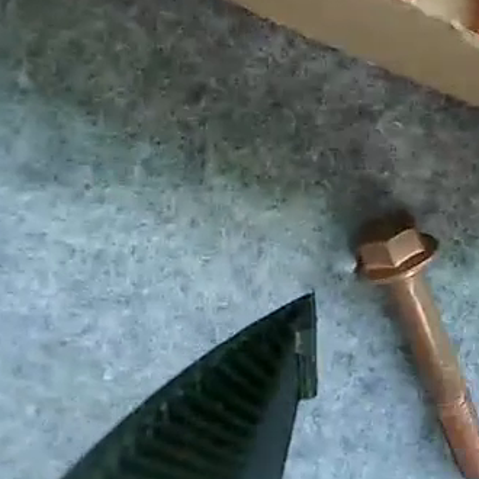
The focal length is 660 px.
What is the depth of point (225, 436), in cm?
9.3
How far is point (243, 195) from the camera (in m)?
0.139
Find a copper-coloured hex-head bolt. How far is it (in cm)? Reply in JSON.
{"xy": [394, 256], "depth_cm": 14.1}
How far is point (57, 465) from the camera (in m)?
0.141
